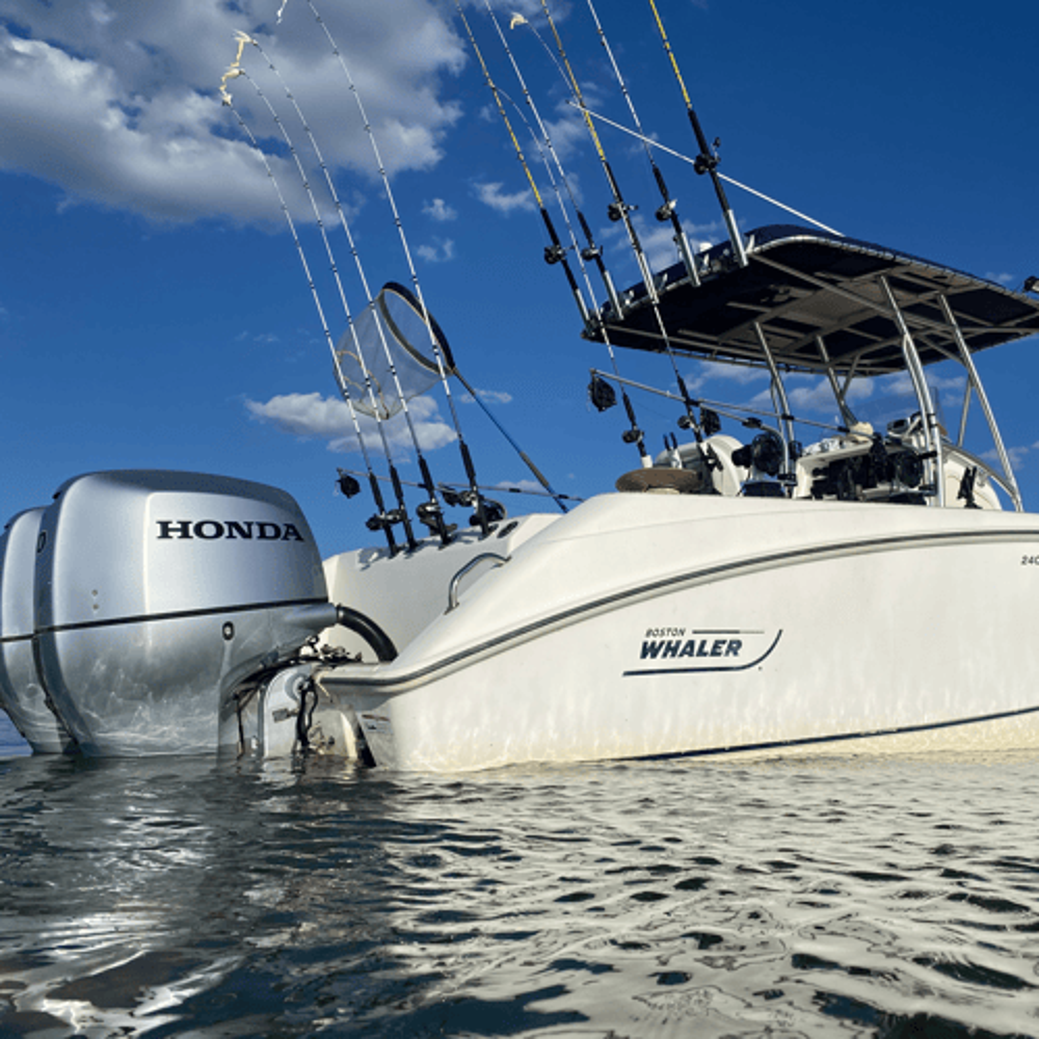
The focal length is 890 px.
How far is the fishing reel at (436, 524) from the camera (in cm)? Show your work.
Edge pixels: (419, 503), (449, 541)
Actual size ≈ 26.2 cm
Size in pixels = sqrt((449 - 419)^2 + (541 - 503)^2) = 48 px
Depth = focal length * actual size / size in pixels = 890 * 26.2 / 48 = 485.8 cm
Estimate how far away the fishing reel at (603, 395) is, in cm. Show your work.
Edge pixels: (598, 375), (598, 411)
Actual size ≈ 21.9 cm
Size in pixels = 411 - 375 = 36 px
Depth = focal length * actual size / size in pixels = 890 * 21.9 / 36 = 541.4 cm
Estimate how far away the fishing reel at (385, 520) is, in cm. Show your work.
Edge pixels: (367, 528), (404, 517)
Actual size ≈ 22.9 cm
Size in pixels = sqrt((404 - 367)^2 + (528 - 517)^2) = 39 px
Depth = focal length * actual size / size in pixels = 890 * 22.9 / 39 = 522.6 cm
